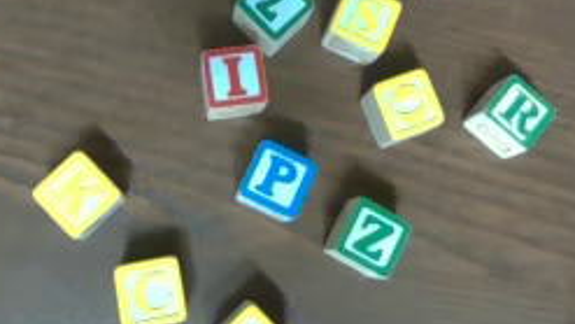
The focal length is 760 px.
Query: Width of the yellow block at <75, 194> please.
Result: ~1.2 inches.
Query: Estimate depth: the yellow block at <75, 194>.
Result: ~13.9 inches.
